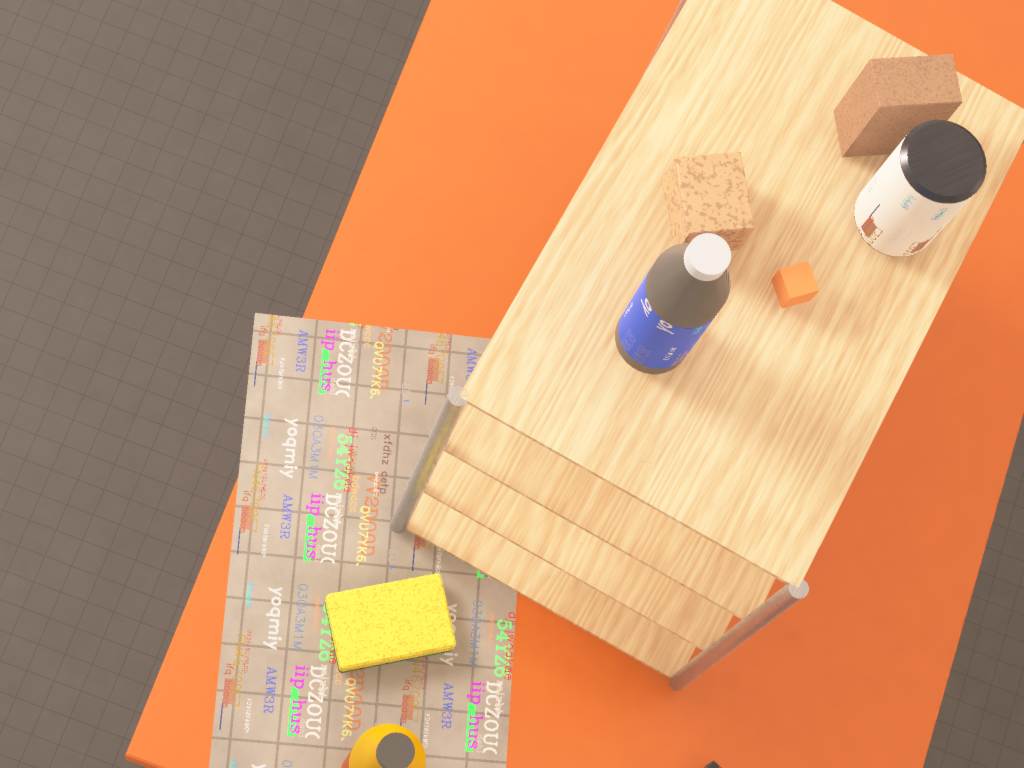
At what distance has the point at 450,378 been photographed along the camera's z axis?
2.150 metres

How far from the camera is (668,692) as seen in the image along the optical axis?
2.095 metres

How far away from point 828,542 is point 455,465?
393 millimetres

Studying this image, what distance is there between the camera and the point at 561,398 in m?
1.732

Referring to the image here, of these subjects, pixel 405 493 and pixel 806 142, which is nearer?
pixel 806 142

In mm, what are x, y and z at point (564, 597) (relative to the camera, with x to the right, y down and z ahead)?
(47, 192, 2100)

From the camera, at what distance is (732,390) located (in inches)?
69.11

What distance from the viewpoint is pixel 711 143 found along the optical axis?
1813mm

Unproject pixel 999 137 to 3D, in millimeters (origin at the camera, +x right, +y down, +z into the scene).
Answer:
(388, -196, 1854)

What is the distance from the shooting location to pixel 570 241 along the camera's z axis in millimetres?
1771

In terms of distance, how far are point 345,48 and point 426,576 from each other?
1.176 metres

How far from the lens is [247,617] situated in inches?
80.92

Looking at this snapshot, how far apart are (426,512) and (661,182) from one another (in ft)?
1.484

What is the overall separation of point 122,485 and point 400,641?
0.889m

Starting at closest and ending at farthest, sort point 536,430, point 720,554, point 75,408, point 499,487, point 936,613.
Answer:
point 536,430 < point 720,554 < point 499,487 < point 936,613 < point 75,408

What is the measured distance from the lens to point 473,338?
2.165 metres

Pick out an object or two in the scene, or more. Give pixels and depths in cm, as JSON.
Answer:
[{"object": "box", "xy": [708, 198], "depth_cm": 174.6}, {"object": "sponge", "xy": [389, 622], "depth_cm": 204.9}]

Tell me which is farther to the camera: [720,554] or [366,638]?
[366,638]
